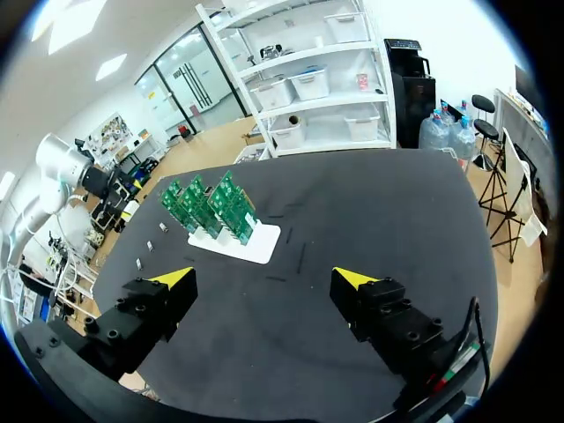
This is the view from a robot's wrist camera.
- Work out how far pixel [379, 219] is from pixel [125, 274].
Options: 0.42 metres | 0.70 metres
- 0.70 metres
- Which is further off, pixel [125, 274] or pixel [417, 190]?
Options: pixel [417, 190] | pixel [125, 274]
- pixel [125, 274]
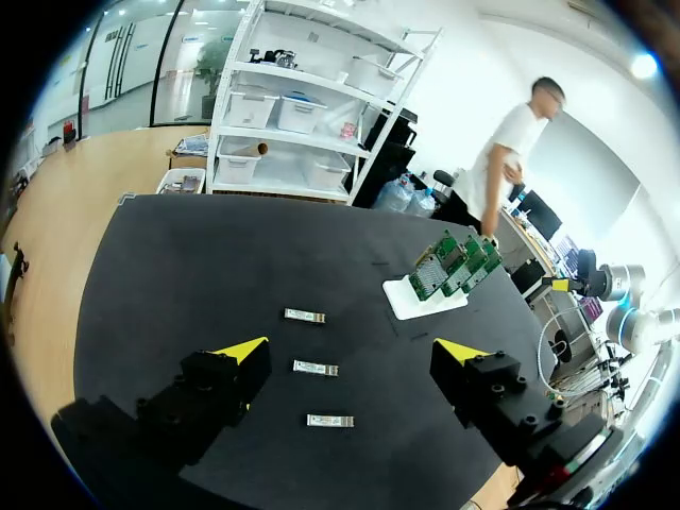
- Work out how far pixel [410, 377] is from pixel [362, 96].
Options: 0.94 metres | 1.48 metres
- 1.48 metres
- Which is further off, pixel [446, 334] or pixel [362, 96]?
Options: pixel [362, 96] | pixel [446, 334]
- pixel [362, 96]
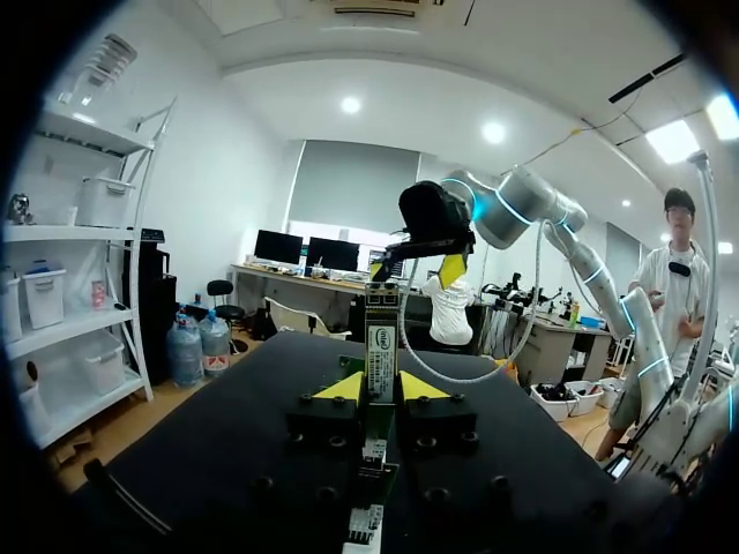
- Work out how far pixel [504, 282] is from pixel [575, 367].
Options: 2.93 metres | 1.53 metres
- 1.53 metres
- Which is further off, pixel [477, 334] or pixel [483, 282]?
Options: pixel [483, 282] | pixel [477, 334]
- pixel [483, 282]
